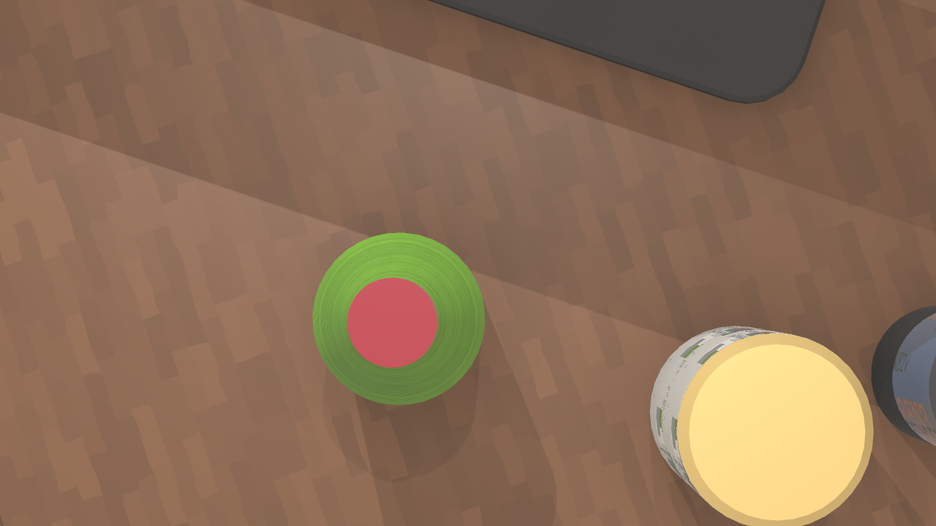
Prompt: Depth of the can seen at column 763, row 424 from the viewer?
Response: Roughly 0.672m.

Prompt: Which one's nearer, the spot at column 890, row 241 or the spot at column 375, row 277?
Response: The spot at column 375, row 277.

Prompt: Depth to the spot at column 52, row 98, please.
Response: Roughly 0.784m.

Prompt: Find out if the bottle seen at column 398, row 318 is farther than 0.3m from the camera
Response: Yes.

